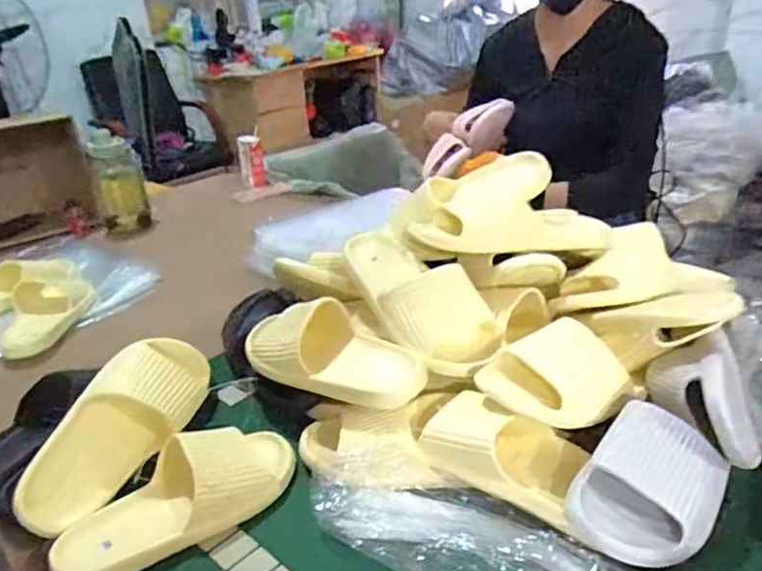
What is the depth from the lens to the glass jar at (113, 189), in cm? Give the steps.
Opposite edges: (105, 130), (127, 236)
Actual size across the view ~ 24.7 cm
Size in the image = sqrt((127 - 105)**2 + (236 - 130)**2) = 108 px
Focal length ~ 600 px
Distance = focal length * actual size / size in the image = 600 * 24.7 / 108 = 137.2 cm
